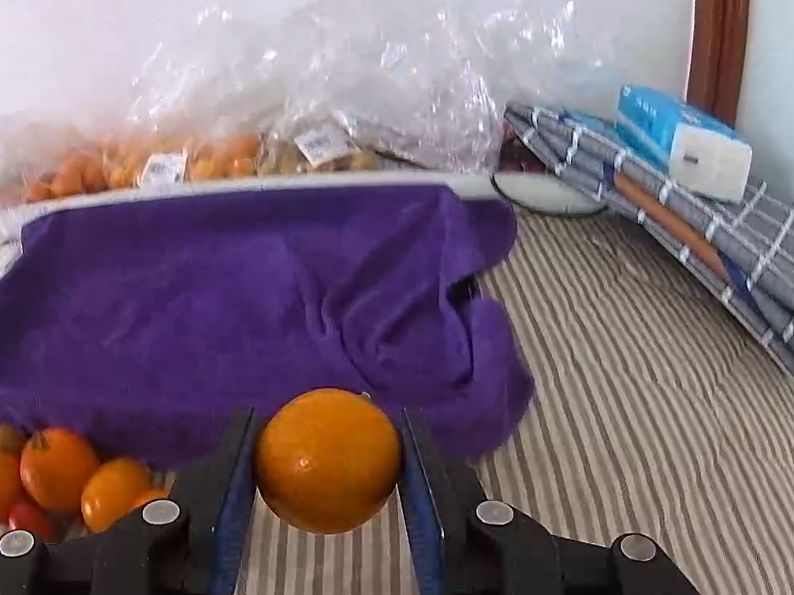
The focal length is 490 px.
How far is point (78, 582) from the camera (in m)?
0.062
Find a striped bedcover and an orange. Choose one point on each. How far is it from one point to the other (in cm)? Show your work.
Striped bedcover: at (670, 381), depth ≈ 22.7 cm
Orange: at (328, 456), depth ≈ 9.7 cm
Difference in the image plane ≈ 19.8 cm
Depth difference = 22.7 - 9.7 = 13.0 cm
Straight-line distance = sqrt(difference in the image plane^2 + depth difference^2) = sqrt(19.8^2 + 13.0^2) = 23.7 cm
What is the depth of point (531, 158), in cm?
38.9
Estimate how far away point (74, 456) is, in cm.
19.8
